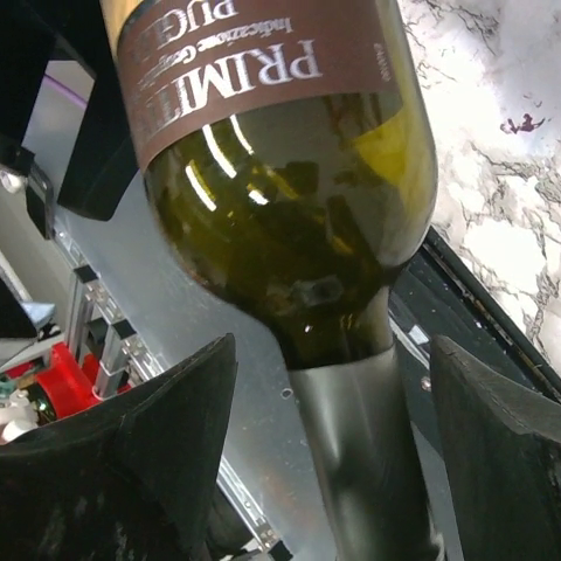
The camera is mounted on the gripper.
* **L/R offset to the bottle seen at (277, 116):** left: 8 mm
